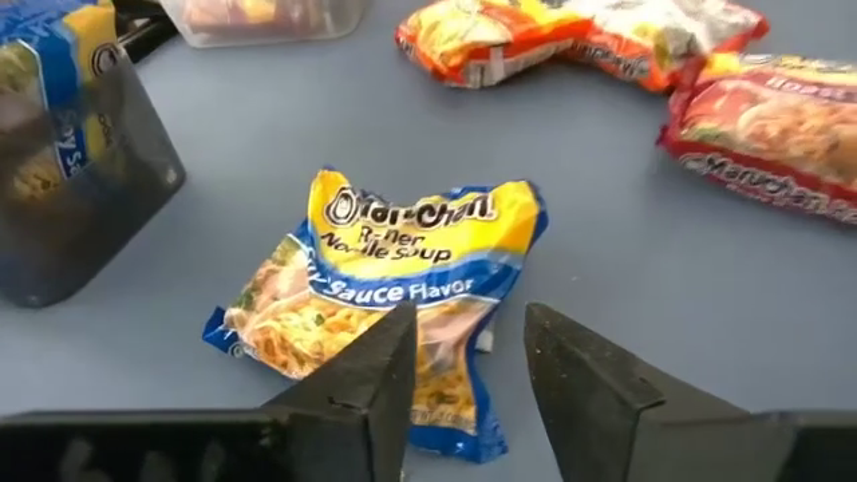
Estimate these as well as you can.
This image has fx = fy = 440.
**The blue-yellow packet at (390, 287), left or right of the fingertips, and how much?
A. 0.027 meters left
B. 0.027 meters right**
A.

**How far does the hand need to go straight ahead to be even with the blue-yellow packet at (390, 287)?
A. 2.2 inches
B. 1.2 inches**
A.

